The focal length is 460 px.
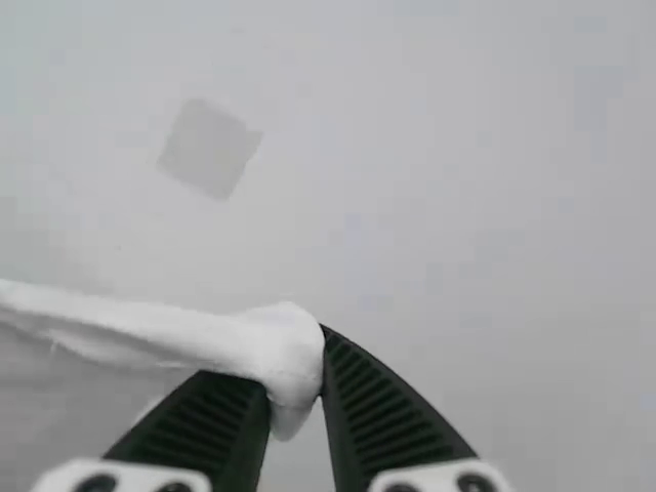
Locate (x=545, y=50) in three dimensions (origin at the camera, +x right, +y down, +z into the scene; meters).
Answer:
(0.167, -0.157, 0.373)

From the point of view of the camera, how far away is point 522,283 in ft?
1.282

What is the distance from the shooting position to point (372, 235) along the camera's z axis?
362 millimetres

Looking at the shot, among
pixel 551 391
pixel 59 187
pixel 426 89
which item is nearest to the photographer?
pixel 59 187

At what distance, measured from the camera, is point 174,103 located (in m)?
0.325

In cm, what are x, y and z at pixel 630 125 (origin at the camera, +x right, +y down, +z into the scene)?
(24.9, -10.3, 39.4)

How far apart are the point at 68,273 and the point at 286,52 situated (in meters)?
0.219

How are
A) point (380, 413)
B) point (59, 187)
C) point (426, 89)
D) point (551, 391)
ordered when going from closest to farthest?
point (380, 413), point (59, 187), point (426, 89), point (551, 391)

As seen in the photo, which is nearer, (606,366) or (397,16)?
(397,16)

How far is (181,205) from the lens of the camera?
0.332 meters

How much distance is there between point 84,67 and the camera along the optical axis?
31.2 centimetres

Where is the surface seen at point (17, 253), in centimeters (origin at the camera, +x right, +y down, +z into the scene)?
(-21.7, 0.5, 31.4)

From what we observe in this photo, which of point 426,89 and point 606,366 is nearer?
point 426,89

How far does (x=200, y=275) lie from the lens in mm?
339

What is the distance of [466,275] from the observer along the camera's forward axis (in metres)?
0.380

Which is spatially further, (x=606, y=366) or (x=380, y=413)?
(x=606, y=366)

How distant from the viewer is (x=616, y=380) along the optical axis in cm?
41.8

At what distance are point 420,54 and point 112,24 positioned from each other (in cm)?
22.0

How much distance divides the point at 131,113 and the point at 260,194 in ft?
0.337

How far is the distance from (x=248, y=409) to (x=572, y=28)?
40.7cm

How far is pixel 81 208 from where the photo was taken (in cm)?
31.9

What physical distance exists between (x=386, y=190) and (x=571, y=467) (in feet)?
1.000

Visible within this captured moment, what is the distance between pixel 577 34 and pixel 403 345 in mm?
290
